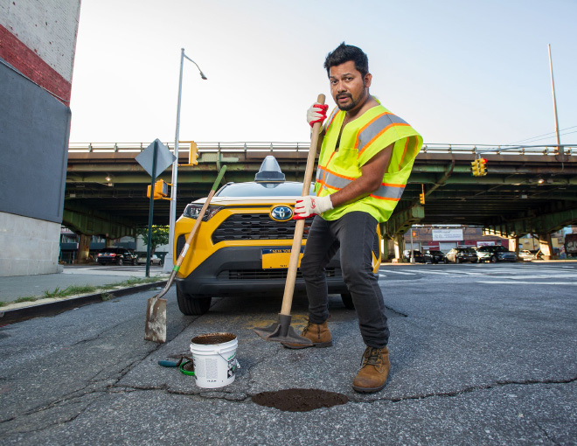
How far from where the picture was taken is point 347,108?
2057 millimetres

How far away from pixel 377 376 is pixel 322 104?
186 centimetres

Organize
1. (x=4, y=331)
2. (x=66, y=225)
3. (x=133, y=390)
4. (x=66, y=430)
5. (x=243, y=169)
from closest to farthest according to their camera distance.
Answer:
(x=66, y=430) < (x=133, y=390) < (x=4, y=331) < (x=243, y=169) < (x=66, y=225)

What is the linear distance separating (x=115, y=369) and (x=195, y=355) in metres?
0.61

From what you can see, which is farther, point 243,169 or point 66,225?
point 66,225

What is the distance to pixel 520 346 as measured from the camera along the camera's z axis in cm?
220

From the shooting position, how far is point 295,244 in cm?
215

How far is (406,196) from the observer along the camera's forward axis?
28312mm

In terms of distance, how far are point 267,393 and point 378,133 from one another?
1.43 m

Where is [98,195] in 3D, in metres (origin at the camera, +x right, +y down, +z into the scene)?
(-14.92, -2.16, 26.59)

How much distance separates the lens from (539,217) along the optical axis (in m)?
34.5

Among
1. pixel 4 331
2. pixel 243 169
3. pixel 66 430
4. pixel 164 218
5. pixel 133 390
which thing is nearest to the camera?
pixel 66 430

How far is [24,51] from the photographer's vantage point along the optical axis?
8.44 meters

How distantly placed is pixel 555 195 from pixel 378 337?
34974 millimetres

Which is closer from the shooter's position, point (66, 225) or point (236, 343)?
point (236, 343)

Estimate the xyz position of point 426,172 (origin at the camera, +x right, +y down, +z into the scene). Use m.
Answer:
(9.90, -3.61, 24.36)

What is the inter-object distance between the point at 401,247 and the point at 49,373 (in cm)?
3554

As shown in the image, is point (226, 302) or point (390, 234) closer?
point (226, 302)

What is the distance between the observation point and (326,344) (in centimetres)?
227

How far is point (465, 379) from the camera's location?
1.67 meters

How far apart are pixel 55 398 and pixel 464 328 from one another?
110 inches

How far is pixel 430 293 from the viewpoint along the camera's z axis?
206 inches

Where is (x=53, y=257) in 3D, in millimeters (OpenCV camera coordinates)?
(-6593, 970, 9516)
